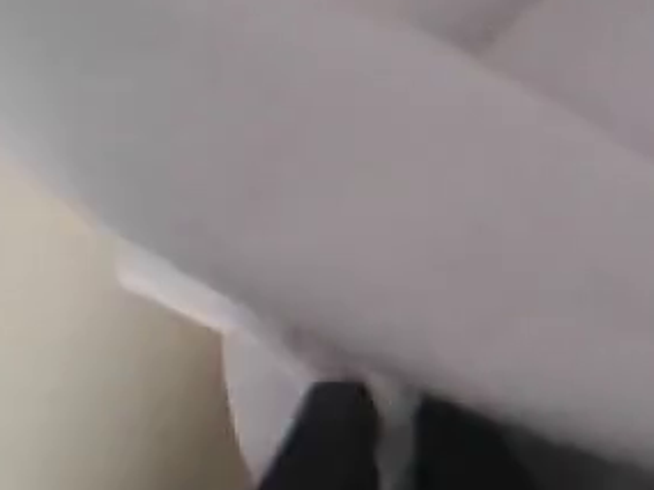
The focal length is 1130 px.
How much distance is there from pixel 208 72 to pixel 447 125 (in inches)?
1.30

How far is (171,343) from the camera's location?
16.0 centimetres

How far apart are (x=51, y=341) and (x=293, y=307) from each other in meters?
0.035

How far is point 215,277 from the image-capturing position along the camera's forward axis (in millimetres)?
154

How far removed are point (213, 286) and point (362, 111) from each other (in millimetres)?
31

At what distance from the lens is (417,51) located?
0.154m

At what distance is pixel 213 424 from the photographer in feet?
0.528

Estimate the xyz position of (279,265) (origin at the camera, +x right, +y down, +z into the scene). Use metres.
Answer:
(-0.006, 0.003, 0.151)

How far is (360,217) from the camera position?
15.1 cm

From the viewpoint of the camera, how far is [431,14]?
15.5cm

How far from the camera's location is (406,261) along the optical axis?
150 mm

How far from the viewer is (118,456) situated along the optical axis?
0.161m

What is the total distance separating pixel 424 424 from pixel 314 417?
1.1cm

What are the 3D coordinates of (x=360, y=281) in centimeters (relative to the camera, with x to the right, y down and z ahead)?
(0.4, 0.5, 15.0)

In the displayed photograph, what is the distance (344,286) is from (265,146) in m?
0.021

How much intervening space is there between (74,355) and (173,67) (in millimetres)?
42

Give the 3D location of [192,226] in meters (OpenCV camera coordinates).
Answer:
(-0.018, -0.003, 0.152)

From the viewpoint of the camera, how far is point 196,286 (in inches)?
6.19
